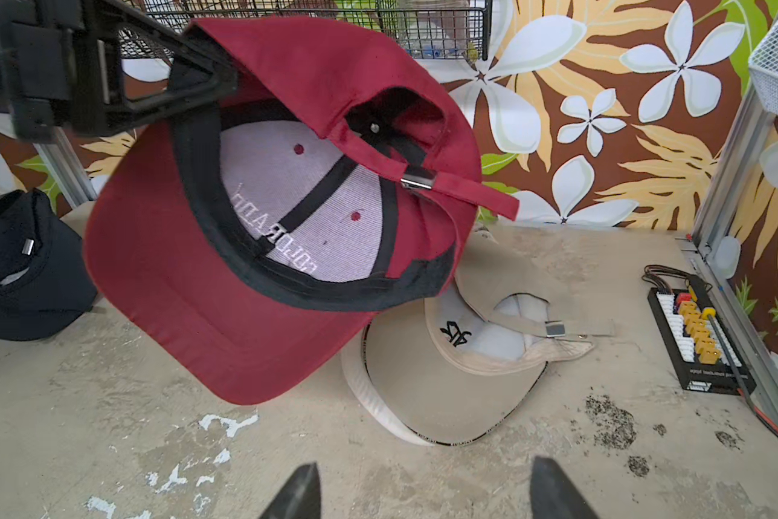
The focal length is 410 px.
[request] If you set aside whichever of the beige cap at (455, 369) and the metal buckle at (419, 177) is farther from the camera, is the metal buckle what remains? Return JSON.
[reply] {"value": "yes"}
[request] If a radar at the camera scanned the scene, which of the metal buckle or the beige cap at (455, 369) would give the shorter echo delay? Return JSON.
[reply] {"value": "the metal buckle"}
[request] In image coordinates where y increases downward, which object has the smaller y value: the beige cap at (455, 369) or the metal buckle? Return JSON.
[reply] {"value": "the metal buckle"}
